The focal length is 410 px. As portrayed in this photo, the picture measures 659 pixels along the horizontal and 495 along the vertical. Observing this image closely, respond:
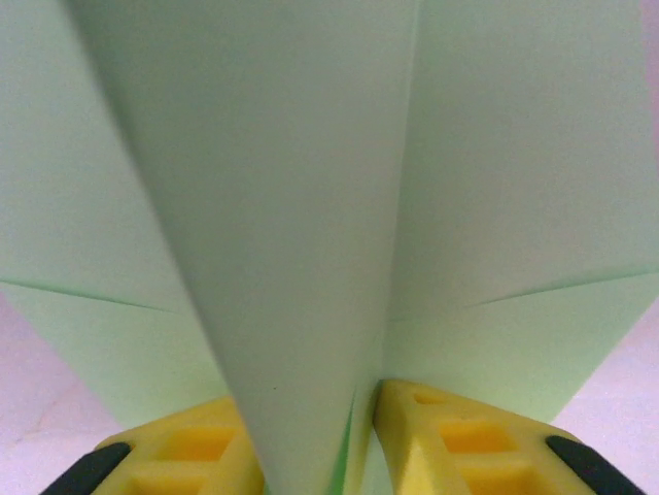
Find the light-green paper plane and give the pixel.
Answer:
[287, 206]

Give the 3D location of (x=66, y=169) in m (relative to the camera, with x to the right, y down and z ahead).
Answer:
(-0.052, -0.015, 0.080)

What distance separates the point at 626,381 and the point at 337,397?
6.3cm

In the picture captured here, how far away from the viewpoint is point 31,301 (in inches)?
3.46

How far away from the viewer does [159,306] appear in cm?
8.7

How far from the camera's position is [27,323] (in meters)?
0.09

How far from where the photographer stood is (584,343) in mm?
86

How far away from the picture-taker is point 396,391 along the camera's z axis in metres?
0.08

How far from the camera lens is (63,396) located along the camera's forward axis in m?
0.10

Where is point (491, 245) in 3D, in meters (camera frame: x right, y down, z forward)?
(0.033, 0.000, 0.082)

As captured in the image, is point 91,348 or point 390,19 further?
point 91,348

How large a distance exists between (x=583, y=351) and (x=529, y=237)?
29 mm

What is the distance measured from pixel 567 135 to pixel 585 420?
0.207 feet

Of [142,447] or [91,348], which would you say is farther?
[91,348]

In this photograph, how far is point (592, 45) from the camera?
0.230ft

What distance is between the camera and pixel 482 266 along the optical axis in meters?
0.08

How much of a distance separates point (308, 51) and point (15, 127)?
0.06m
